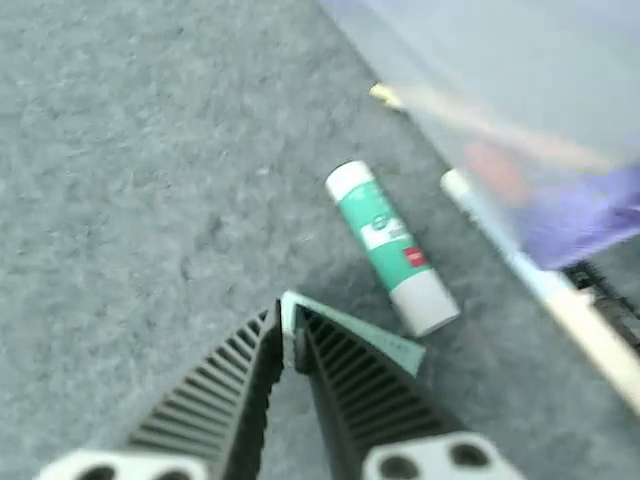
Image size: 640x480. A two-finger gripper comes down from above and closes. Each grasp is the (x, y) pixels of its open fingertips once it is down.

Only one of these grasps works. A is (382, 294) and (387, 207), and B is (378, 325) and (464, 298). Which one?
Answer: B

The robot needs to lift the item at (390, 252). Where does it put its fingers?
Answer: [[343, 270], [426, 229]]

